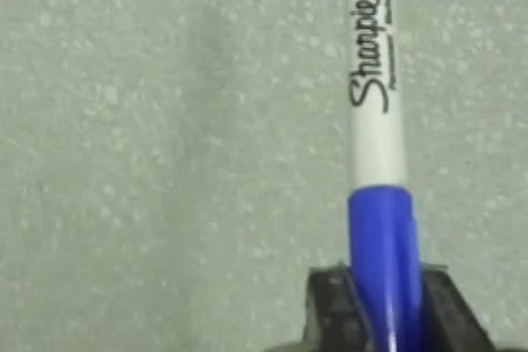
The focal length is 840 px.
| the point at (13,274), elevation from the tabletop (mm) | 0 |
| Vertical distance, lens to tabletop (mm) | 310 |
